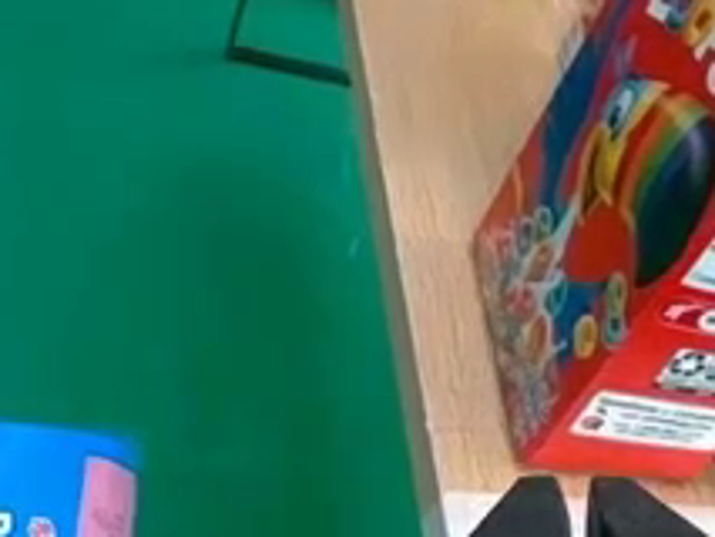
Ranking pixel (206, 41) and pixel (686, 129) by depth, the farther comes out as pixel (206, 41).
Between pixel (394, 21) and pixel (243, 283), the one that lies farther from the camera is pixel (243, 283).
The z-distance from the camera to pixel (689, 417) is 21.6 cm.
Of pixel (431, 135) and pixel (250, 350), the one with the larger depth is pixel (250, 350).
